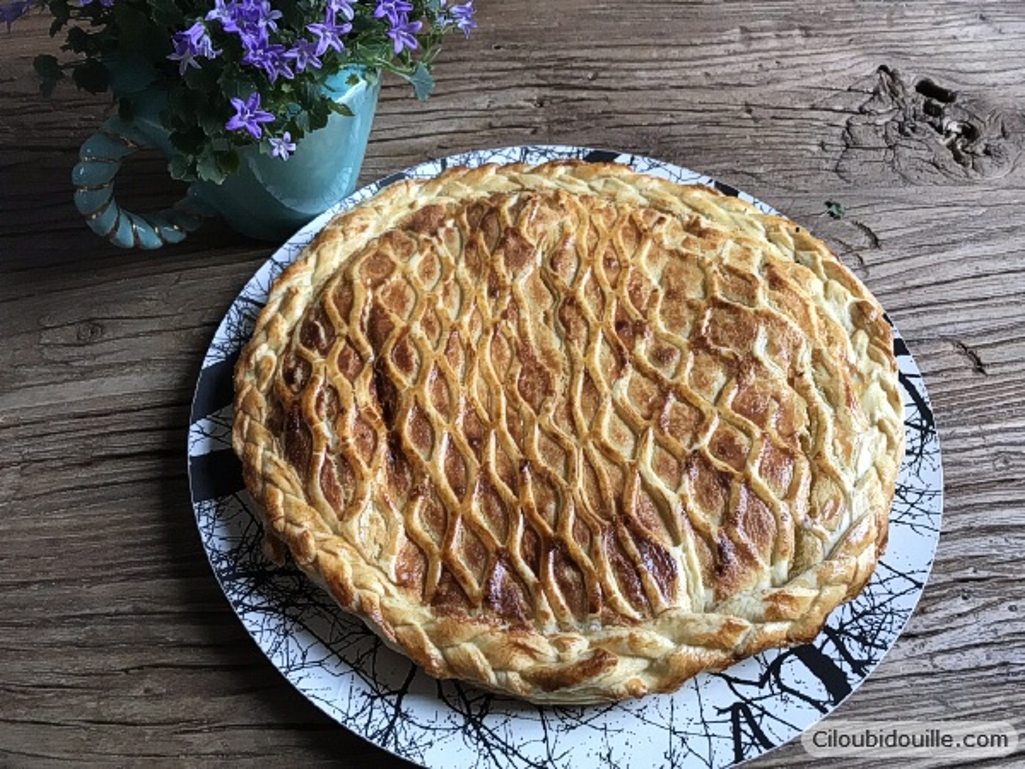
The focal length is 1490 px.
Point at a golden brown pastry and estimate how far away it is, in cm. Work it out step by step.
Pixel: (573, 429)
Opposite edges: (240, 388), (901, 460)
Span in pixels = sqrt((901 - 240)^2 + (460 - 388)^2) = 665 px
Real span: about 29.5 cm
Distance = focal length * real span / span in pixels = 1490 * 29.5 / 665 = 66.1 cm
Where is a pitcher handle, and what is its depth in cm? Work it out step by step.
Pixel: (108, 207)
Opposite edges: (82, 144), (173, 241)
Span in pixels = sqrt((173 - 82)^2 + (241 - 144)^2) = 133 px
Real span: about 6.4 cm
Distance = focal length * real span / span in pixels = 1490 * 6.4 / 133 = 71.7 cm
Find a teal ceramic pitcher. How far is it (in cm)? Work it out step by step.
Pixel: (243, 190)
Opposite edges: (76, 193), (363, 156)
Span in pixels = sqrt((363 - 76)^2 + (193 - 156)^2) = 289 px
Real span: about 14.2 cm
Distance = focal length * real span / span in pixels = 1490 * 14.2 / 289 = 73.2 cm
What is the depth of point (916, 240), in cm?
79.5
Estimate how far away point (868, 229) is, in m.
0.800
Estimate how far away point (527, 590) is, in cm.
62.7
